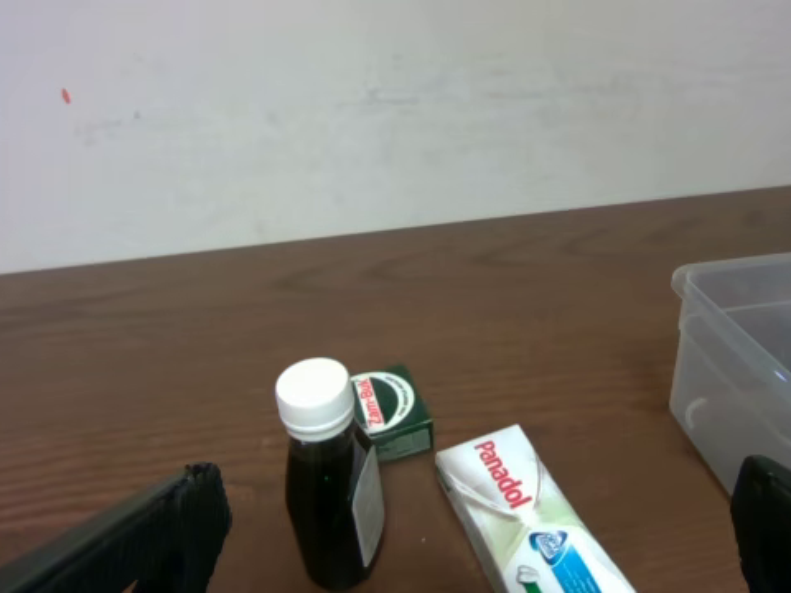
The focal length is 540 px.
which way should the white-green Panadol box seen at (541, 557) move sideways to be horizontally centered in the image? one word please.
Left.
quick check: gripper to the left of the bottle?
No.
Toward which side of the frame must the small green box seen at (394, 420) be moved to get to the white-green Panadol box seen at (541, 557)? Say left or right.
Right.
